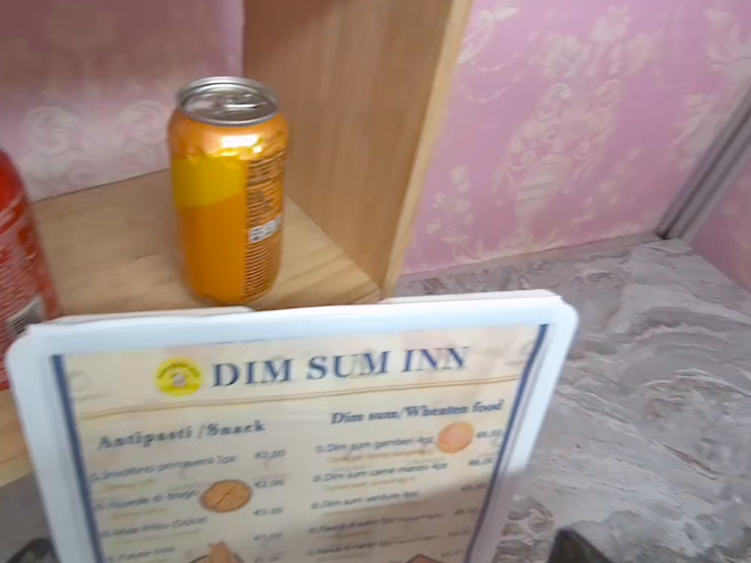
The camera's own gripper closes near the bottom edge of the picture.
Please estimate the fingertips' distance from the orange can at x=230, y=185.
That's about 0.19 m.
